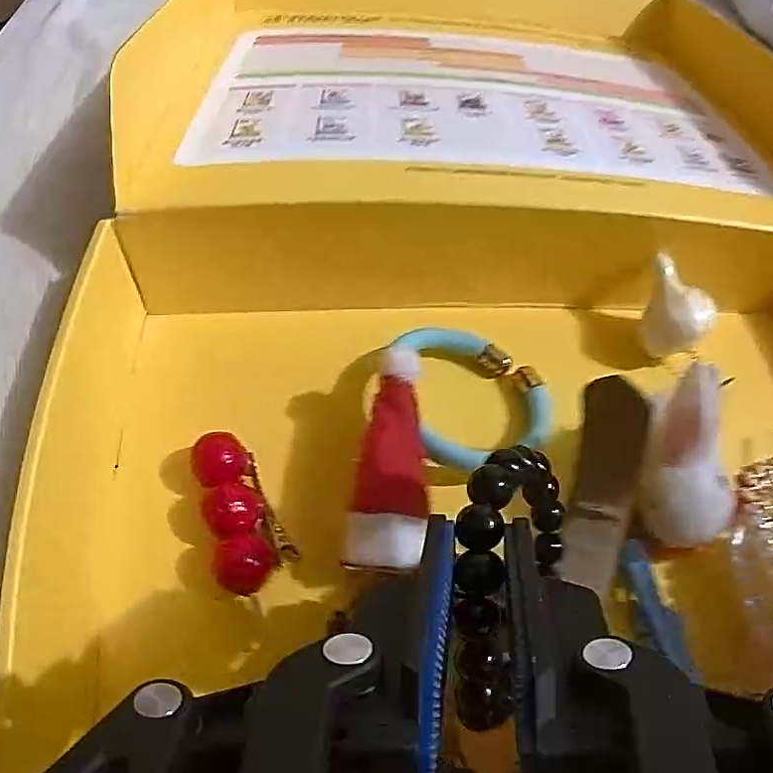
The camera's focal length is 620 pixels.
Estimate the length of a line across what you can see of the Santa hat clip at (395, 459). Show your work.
Real size ≈ 2.0 cm
Edge pixels: (359, 455), (424, 464)
Apparent size = √((424 - 359)² + (464 - 455)²) = 66 px
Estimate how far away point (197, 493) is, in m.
0.193
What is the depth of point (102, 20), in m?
0.320
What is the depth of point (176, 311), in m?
0.230
